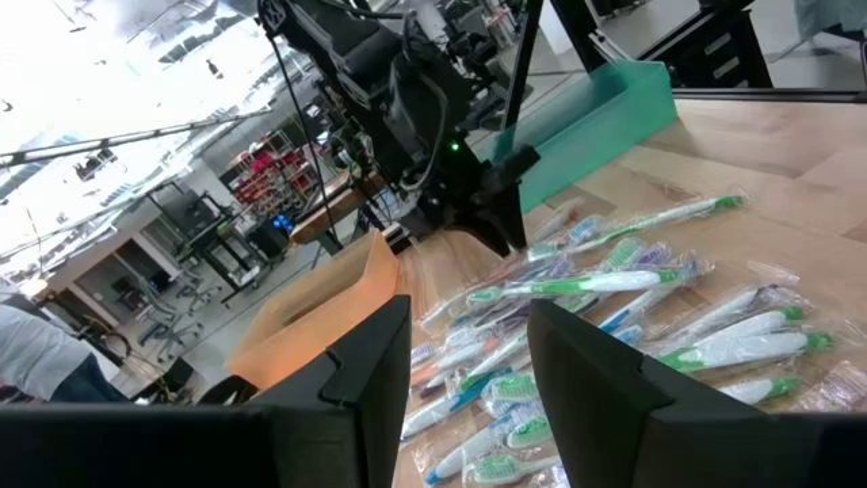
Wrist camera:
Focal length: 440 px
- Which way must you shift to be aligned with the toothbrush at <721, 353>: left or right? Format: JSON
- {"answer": "right"}
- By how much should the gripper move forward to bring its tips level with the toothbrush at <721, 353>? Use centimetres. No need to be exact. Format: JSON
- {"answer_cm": 12}
